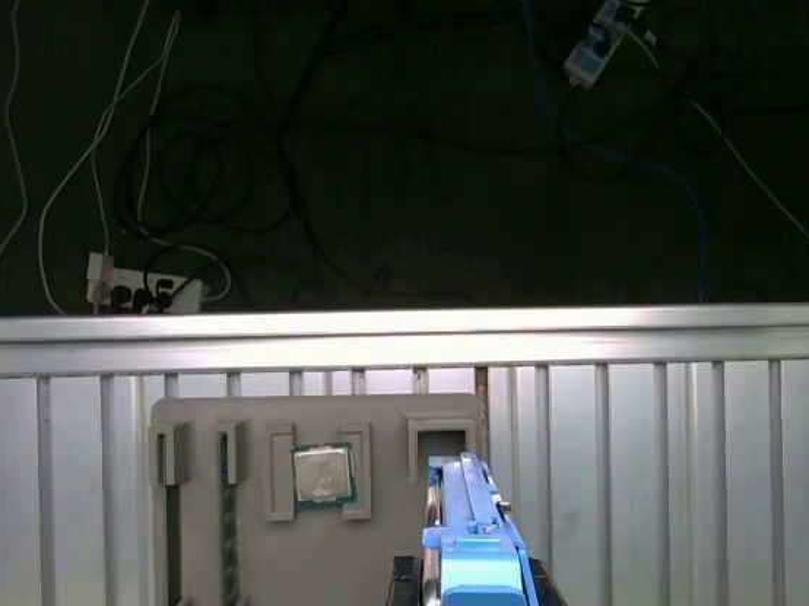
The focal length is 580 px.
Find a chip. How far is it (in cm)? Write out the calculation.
Location: (321, 472)
Edges: (321, 445), (324, 502)
Span in the image = √((324 - 321)² + (502 - 445)²) = 57 px
Actual span ≈ 3.5 cm
Distance = focal length × actual span / span in the image = 580 × 3.5 / 57 = 35.6 cm
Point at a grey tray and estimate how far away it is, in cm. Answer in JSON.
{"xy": [384, 538], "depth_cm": 36.2}
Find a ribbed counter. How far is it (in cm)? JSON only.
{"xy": [703, 510], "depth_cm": 38.2}
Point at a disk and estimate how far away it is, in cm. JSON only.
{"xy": [469, 504], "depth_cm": 16.8}
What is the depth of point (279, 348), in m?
0.368
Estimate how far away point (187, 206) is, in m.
1.169
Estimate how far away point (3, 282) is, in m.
1.160
